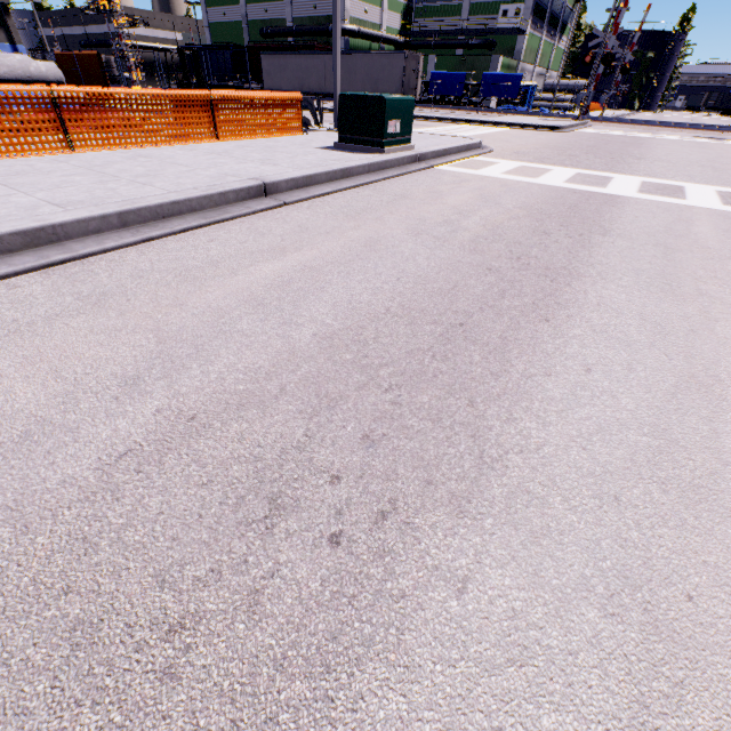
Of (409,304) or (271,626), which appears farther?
(409,304)

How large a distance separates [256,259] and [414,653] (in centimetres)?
355

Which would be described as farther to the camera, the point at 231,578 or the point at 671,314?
the point at 671,314

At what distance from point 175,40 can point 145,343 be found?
321ft

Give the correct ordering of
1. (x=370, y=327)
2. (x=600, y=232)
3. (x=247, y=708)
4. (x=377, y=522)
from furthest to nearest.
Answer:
(x=600, y=232)
(x=370, y=327)
(x=377, y=522)
(x=247, y=708)

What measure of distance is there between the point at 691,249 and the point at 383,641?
229 inches

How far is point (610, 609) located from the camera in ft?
4.29

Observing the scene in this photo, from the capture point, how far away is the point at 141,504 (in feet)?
5.12

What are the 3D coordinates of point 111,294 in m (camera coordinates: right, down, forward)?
(-2.13, -0.60, 3.07)

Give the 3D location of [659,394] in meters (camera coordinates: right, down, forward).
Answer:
(1.84, 0.18, 2.29)

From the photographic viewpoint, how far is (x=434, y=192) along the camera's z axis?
670cm

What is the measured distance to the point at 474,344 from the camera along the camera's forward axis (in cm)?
267

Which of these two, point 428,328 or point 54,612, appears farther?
point 428,328

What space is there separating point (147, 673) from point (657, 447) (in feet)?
7.91

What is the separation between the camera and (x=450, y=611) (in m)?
1.28

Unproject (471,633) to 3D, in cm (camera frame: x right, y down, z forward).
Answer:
(36, 90, 123)

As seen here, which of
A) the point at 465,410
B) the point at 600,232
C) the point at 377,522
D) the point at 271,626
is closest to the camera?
the point at 271,626

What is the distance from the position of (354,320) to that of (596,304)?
2199mm

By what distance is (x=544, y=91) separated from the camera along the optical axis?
57.1 m

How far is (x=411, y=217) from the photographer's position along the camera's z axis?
5.30 meters

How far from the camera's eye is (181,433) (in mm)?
1884

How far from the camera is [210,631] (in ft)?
3.97

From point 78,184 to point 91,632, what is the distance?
5.90 meters
